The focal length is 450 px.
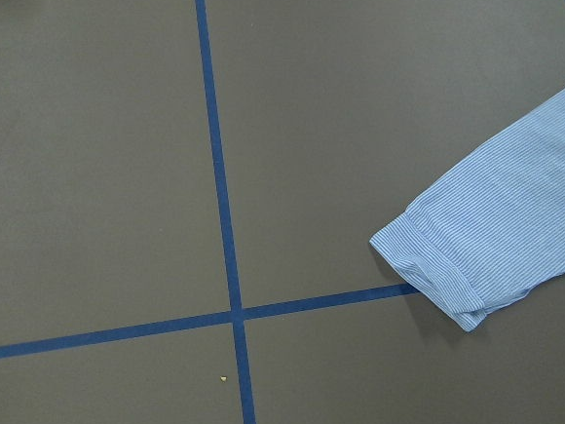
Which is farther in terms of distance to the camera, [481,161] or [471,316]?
[481,161]

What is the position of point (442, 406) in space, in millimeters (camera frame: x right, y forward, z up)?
(134, 376, -163)

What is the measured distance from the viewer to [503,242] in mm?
413

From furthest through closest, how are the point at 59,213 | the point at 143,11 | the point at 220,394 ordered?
the point at 143,11
the point at 59,213
the point at 220,394

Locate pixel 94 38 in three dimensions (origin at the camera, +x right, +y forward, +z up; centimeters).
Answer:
(-19.4, 47.4, 18.0)

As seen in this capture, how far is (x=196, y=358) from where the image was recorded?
0.388 meters

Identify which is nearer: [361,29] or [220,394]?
[220,394]

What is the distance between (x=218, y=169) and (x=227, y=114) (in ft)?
0.190

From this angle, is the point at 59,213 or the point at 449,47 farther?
the point at 449,47

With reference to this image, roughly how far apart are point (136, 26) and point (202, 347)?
0.332m

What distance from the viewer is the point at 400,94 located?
1.490 feet

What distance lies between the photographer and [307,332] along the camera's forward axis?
1.288 ft

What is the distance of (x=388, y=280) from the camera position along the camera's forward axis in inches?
15.94

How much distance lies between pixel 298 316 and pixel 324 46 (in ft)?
0.900

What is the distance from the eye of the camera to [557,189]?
42.3cm

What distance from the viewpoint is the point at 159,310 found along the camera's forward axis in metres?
0.399

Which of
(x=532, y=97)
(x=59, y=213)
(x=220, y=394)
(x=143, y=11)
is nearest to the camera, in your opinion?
(x=220, y=394)

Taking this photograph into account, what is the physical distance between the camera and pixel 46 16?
482mm

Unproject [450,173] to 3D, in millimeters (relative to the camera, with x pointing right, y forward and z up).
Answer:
(160, 428, 36)

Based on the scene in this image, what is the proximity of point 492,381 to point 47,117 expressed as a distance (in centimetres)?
47.8

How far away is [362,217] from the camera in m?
0.420

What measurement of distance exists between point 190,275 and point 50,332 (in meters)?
0.128
